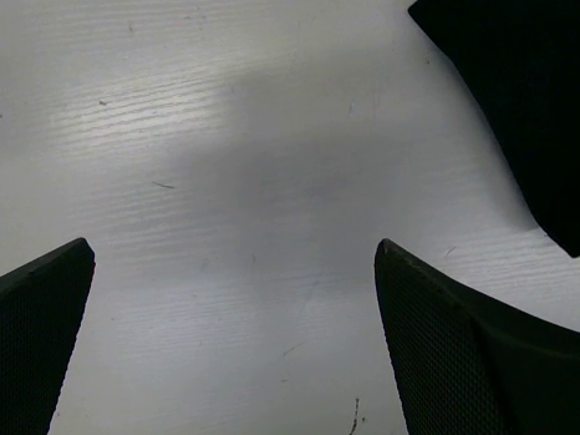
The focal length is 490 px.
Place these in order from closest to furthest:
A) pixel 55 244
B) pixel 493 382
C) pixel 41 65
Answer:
pixel 493 382, pixel 41 65, pixel 55 244

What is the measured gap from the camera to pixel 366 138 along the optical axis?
0.28 meters

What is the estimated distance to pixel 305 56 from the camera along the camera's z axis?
0.879 feet

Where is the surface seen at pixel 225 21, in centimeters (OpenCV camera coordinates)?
(-3.5, -10.7, 25.9)

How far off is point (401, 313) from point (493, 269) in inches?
8.14

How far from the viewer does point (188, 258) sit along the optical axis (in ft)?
0.94

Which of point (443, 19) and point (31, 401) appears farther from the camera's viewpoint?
point (443, 19)

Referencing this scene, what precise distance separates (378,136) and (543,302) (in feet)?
0.48

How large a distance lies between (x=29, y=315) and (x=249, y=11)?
20.8 cm

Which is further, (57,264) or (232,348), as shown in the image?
(232,348)

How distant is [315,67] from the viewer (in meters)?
0.27

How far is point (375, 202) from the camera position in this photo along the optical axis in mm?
290

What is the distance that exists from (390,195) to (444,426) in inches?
7.90

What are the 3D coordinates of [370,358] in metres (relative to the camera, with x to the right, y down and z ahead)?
(0.049, 0.087, 0.313)

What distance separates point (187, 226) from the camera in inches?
11.12

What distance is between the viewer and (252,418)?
1.031 ft

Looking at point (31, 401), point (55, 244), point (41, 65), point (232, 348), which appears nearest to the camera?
point (31, 401)

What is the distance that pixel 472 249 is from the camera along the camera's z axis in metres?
0.30

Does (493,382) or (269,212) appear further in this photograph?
(269,212)

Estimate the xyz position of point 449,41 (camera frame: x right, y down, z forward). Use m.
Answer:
(0.087, -0.095, 0.267)

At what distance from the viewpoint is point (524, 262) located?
0.31 metres

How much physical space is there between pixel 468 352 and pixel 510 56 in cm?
23.2

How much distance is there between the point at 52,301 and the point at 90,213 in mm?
170
